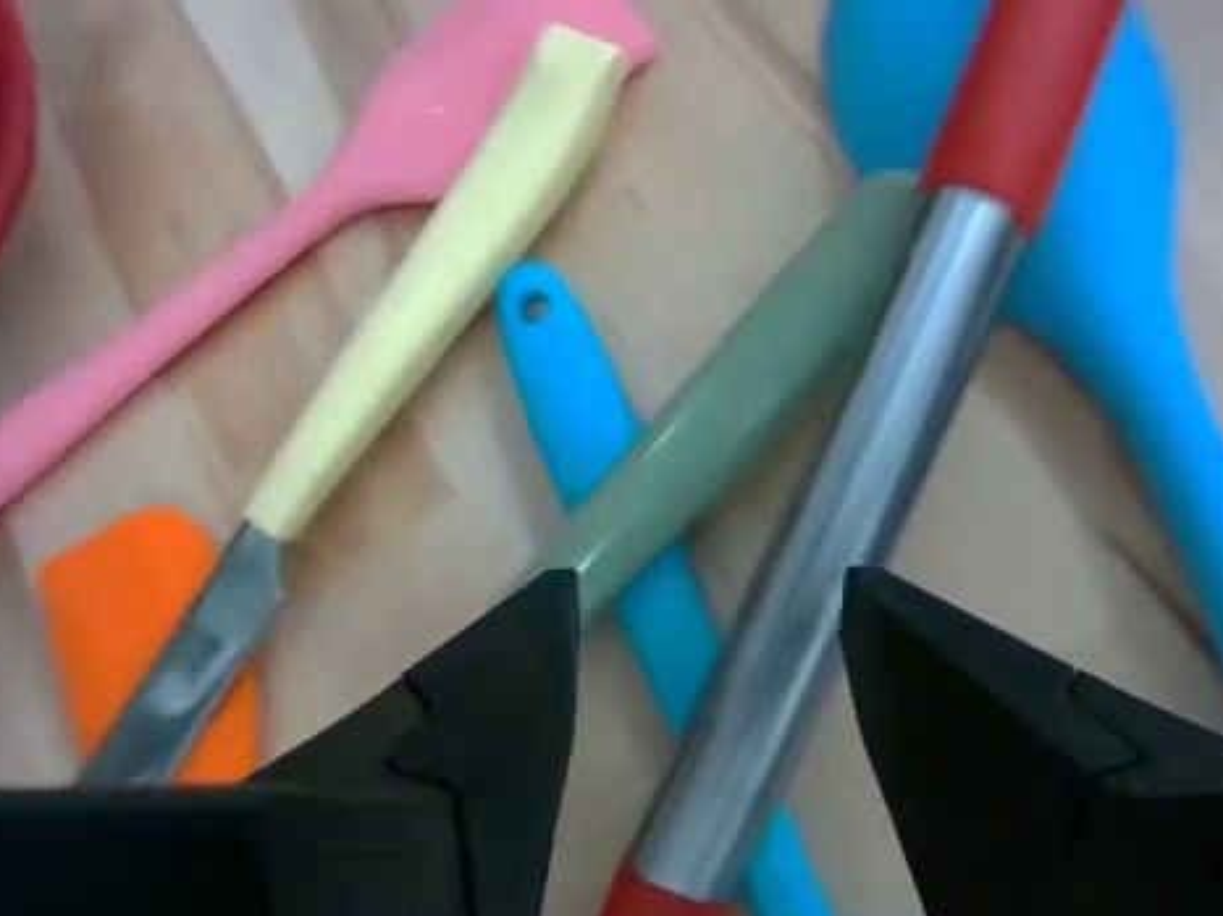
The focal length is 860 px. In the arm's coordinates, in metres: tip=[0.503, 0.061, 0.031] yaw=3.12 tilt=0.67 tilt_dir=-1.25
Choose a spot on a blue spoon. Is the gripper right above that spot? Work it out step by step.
Blue spoon: pixel (1093, 297)
Going straight down, the gripper lands at: (747, 628)
Gap right in the image: about 0.056 m
Gap up in the image: about 0.054 m
Image right, in the arm's axes = (cos(yaw), sin(yaw)) = (cos(3.12), sin(3.12)) = (-1.000, 0.022)
Image up, in the arm's axes = (-sin(yaw), cos(yaw)) = (-0.022, -1.000)
Move = gap right * image right + gap up * image up = 0.056 * (-1.000, 0.022) + 0.054 * (-0.022, -1.000) = (-0.057, -0.053) m
Target = tip + move = (0.503, 0.061) + (-0.057, -0.053) = (0.446, 0.008) m
Length of the move = sqrt((-0.057)^2 + (-0.053)^2) = 0.078 m
Lined up (within 0.02 m)? 0.078 >= 0.02, so no
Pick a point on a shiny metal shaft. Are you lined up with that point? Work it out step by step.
Shiny metal shaft: pixel (744, 744)
Going straight down, the gripper lands at: (747, 628)
Gap right in the image: about -0.001 m
Gap up in the image: about -0.016 m
Image right, in the arm's axes = (cos(yaw), sin(yaw)) = (cos(3.12), sin(3.12)) = (-1.000, 0.022)
Image up, in the arm's axes = (-sin(yaw), cos(yaw)) = (-0.022, -1.000)
Move = gap right * image right + gap up * image up = -0.001 * (-1.000, 0.022) + (-0.016) * (-0.022, -1.000) = (0.001, 0.016) m
Target = tip + move = (0.503, 0.061) + (0.001, 0.016) = (0.504, 0.077) m
Length of the move = sqrt(0.001^2 + 0.016^2) = 0.016 m
Lined up (within 0.02 m)? 0.016 < 0.02, so yes
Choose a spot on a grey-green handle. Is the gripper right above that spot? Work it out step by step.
Grey-green handle: pixel (796, 339)
Going straight down, the gripper lands at: (747, 628)
Gap right in the image: about 0.009 m
Gap up in the image: about 0.045 m
Image right, in the arm's axes = (cos(yaw), sin(yaw)) = (cos(3.12), sin(3.12)) = (-1.000, 0.022)
Image up, in the arm's axes = (-sin(yaw), cos(yaw)) = (-0.022, -1.000)
Move = gap right * image right + gap up * image up = 0.009 * (-1.000, 0.022) + 0.045 * (-0.022, -1.000) = (-0.010, -0.045) m
Target = tip + move = (0.503, 0.061) + (-0.010, -0.045) = (0.493, 0.016) m
Length of the move = sqrt((-0.010)^2 + (-0.045)^2) = 0.046 m
Lined up (within 0.02 m)? 0.046 >= 0.02, so no
